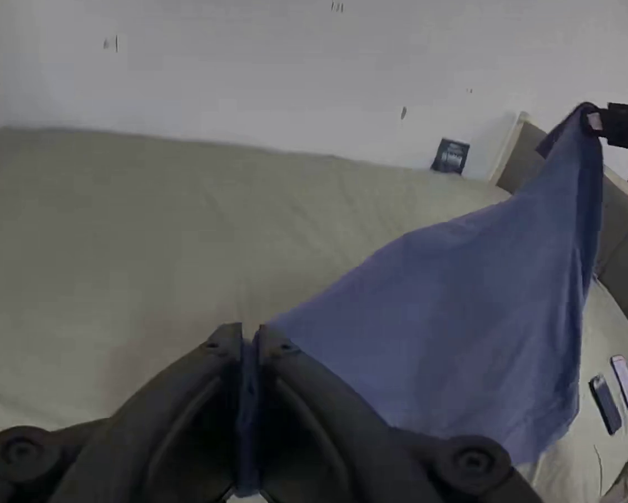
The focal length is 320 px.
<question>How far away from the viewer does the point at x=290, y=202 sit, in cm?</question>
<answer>From where the picture was taken, the point at x=290, y=202 is about 72 cm away.</answer>
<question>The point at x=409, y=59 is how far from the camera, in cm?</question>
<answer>The camera is separated from the point at x=409, y=59 by 90 cm.</answer>
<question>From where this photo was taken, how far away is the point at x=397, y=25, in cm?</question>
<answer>The camera sees the point at x=397, y=25 at a depth of 81 cm.</answer>
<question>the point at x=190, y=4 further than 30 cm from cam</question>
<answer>Yes</answer>
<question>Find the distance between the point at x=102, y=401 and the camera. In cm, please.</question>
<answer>Seen from the camera, the point at x=102, y=401 lies at a depth of 29 cm.</answer>
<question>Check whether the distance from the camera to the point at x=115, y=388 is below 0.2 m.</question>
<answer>No</answer>
